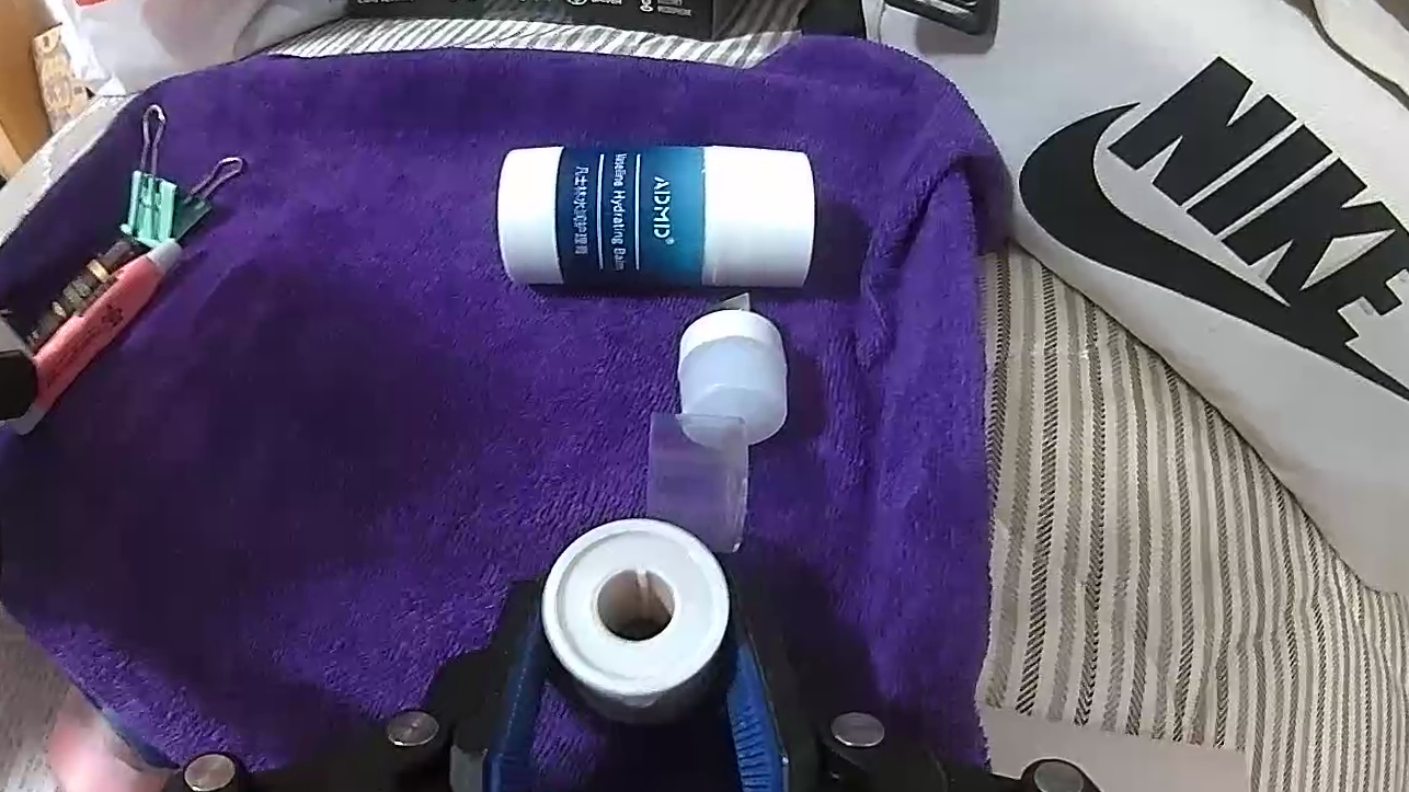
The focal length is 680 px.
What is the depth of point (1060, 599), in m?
0.130
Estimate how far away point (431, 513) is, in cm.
14.3
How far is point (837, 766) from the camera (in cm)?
7.2
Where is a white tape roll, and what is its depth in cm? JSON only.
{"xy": [636, 601], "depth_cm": 10.8}
